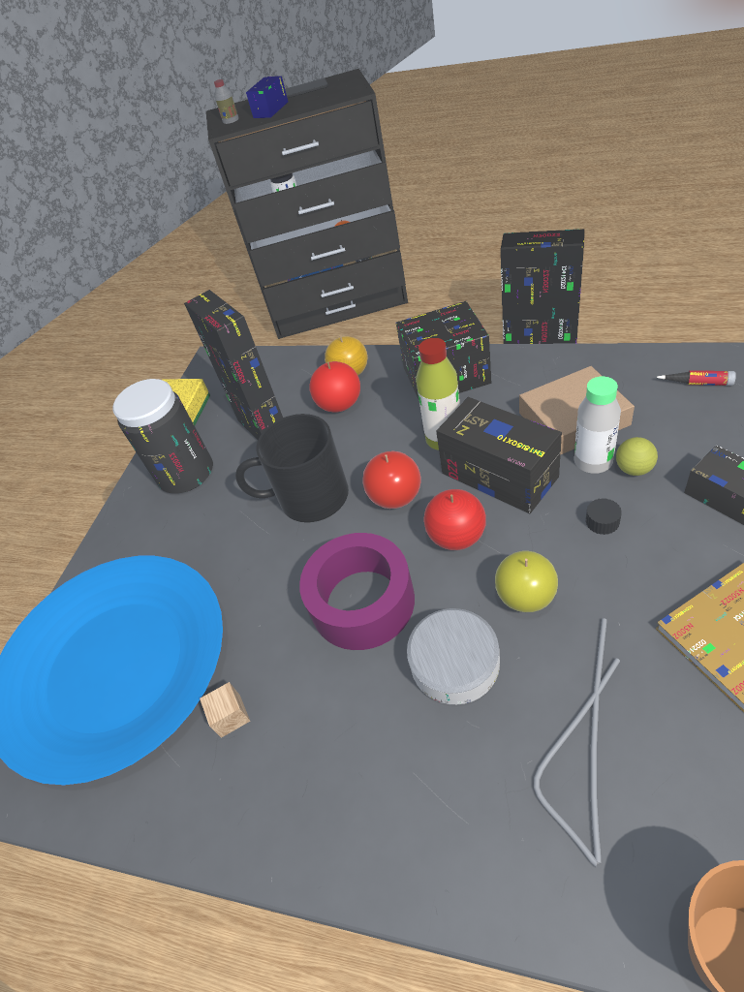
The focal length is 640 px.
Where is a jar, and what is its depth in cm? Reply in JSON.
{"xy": [163, 435], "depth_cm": 75.9}
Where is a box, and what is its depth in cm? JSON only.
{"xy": [234, 361], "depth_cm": 75.1}
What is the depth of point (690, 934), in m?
0.397
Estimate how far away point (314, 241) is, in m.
2.207
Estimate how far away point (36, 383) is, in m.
2.731
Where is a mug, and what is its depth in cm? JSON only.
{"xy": [306, 481], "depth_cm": 71.4}
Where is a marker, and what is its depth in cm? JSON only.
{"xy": [702, 378], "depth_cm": 78.4}
